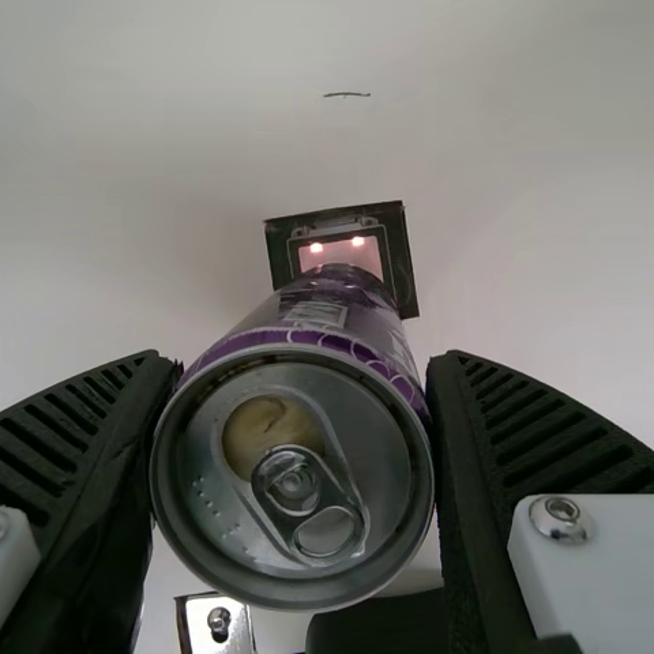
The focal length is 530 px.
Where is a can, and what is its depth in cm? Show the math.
Pixel: (293, 477)
Edge pixels: (152, 488), (425, 409)
Apparent size = sqrt((425 - 152)**2 + (488 - 409)**2) = 284 px
Physical size ~ 5.5 cm
Distance = focal length * physical size / apparent size = 530 * 5.5 / 284 = 10.3 cm
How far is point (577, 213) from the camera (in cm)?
26.5
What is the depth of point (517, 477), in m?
0.083
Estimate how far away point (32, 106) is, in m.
0.269
